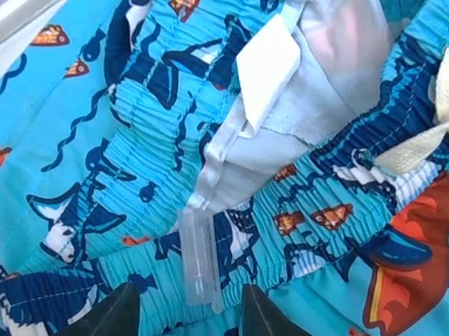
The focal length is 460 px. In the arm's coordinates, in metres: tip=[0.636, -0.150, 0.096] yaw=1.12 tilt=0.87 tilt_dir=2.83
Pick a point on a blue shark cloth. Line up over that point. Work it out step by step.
Blue shark cloth: pixel (54, 206)
Spot straight below the gripper: (210, 279)
Offset right in the image: about -0.076 m
Offset up in the image: about 0.031 m
Image right, in the arm's axes = (cos(yaw), sin(yaw)) = (cos(1.12), sin(1.12)) = (0.436, 0.900)
Image up, in the arm's axes = (-sin(yaw), cos(yaw)) = (-0.900, 0.436)
Move = offset right * image right + offset up * image up = -0.076 * (0.436, 0.900) + 0.031 * (-0.900, 0.436) = (-0.061, -0.055) m
Goal = tip + move = (0.636, -0.150) + (-0.061, -0.055) = (0.575, -0.205) m
Length of the move = sqrt((-0.061)^2 + (-0.055)^2) = 0.082 m
Already lined up (within 0.02 m)? 0.082 >= 0.02, so no
